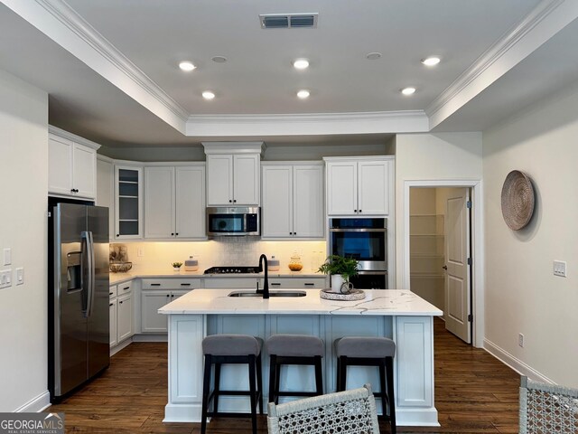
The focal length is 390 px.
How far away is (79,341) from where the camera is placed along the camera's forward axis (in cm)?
348

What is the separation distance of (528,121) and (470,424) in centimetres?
277

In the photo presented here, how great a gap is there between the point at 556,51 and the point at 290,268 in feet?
12.4

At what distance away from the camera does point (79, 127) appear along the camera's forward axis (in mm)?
4445

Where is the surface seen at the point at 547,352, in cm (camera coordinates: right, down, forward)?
(230, 120, 342)

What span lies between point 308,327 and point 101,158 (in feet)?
11.1

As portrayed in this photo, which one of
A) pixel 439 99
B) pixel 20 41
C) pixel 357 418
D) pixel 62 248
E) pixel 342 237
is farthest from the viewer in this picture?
pixel 342 237

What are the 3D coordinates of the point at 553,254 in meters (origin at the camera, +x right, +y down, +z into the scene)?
(2.28, 0.32, 3.33)

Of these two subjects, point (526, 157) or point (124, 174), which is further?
point (124, 174)

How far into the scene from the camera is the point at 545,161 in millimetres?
3432

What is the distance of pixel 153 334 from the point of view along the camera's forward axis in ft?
16.5

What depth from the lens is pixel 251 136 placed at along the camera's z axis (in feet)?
16.0

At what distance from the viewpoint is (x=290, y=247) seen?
5629 millimetres

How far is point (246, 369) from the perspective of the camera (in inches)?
121

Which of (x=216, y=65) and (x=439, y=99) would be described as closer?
(x=216, y=65)

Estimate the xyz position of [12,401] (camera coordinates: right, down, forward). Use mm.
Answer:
(-2034, 1357, 2832)

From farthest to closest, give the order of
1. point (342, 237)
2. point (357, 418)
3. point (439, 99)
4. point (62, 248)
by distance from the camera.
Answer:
point (342, 237)
point (439, 99)
point (62, 248)
point (357, 418)

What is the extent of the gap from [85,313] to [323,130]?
3.27 meters

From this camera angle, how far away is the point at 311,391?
10.1ft

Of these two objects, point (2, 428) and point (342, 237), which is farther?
point (342, 237)

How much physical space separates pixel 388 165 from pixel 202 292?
2.84 m

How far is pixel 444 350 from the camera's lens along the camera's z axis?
463 cm

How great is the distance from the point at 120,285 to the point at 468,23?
4370 millimetres
